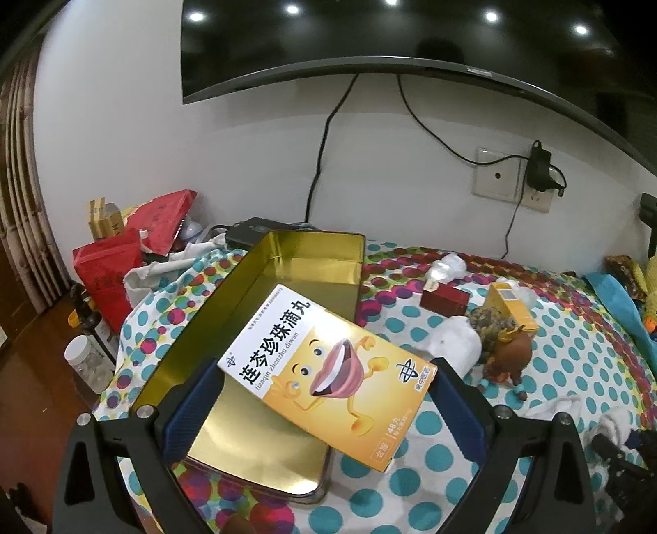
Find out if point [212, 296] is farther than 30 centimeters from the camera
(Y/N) N
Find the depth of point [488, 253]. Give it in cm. Approx. 41.0 centimeters
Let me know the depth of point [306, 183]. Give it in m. Approx. 0.454 meters
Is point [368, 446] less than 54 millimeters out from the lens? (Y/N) N
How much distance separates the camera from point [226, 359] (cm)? Approx. 10.1 centimeters
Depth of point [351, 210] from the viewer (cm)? Approx. 45.9 centimeters
